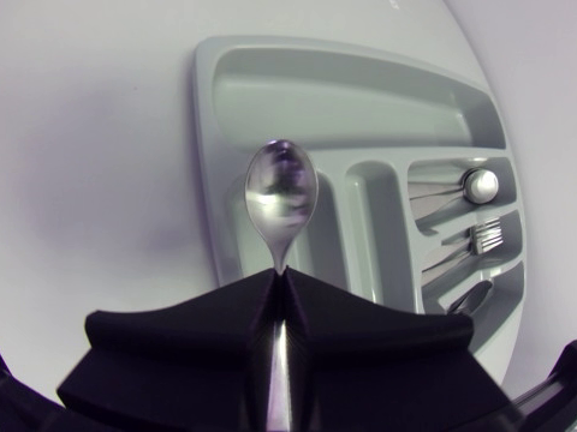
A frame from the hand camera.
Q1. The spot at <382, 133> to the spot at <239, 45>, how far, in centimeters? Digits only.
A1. 15

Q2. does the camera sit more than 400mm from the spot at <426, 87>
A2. no

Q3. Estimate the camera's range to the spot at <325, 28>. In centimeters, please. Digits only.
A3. 22

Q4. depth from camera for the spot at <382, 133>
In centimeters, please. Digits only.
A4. 23

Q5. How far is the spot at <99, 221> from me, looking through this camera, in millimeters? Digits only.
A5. 132

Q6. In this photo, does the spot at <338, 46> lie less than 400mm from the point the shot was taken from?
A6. yes

